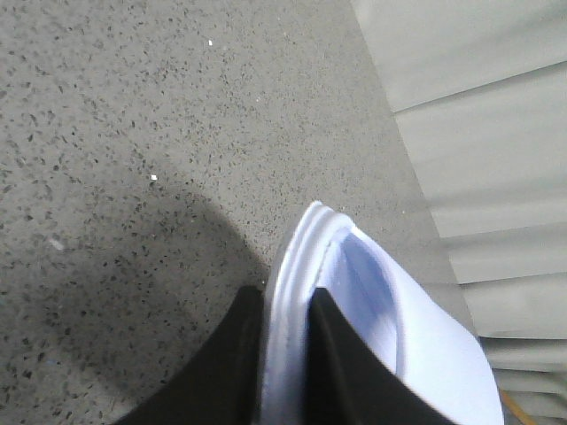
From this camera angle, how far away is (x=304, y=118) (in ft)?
1.178

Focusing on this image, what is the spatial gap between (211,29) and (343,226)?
0.579 feet

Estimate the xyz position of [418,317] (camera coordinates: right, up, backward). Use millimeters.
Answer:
(46, -42, -151)

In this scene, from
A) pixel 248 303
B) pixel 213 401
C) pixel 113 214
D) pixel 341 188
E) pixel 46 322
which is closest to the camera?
pixel 213 401

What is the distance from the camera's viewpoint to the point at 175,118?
0.228 meters

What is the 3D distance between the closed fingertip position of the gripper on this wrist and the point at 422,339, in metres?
0.057

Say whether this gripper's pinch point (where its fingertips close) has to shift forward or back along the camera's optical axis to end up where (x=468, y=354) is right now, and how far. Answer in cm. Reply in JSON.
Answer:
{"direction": "forward", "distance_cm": 5.2}

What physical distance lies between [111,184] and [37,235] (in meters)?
0.038

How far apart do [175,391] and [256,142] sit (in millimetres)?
232

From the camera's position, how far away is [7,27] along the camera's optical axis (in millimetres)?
159

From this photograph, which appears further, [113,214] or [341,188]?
[341,188]

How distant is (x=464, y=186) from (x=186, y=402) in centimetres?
67.2

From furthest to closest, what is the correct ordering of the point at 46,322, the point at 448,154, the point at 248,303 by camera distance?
the point at 448,154 > the point at 46,322 > the point at 248,303

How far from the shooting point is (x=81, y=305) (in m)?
0.167

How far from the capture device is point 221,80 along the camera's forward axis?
0.877 feet

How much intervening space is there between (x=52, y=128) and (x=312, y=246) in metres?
0.114

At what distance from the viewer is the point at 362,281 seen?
162 millimetres

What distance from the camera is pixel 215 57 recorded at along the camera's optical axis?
10.45 inches

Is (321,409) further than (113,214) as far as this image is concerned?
No

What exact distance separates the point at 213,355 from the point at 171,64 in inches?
7.36

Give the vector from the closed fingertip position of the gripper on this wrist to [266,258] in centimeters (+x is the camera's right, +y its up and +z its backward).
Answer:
(-1.1, -0.8, -16.4)

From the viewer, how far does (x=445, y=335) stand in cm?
16.0

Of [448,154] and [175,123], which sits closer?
[175,123]

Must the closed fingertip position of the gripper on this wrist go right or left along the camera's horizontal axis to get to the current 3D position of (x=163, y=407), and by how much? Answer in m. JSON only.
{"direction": "left", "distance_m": 0.017}

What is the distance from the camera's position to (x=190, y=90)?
242 mm

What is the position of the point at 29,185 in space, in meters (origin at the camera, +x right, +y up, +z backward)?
(-0.091, 0.003, -0.158)

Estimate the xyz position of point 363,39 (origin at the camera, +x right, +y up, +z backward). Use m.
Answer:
(0.095, 0.186, -0.525)
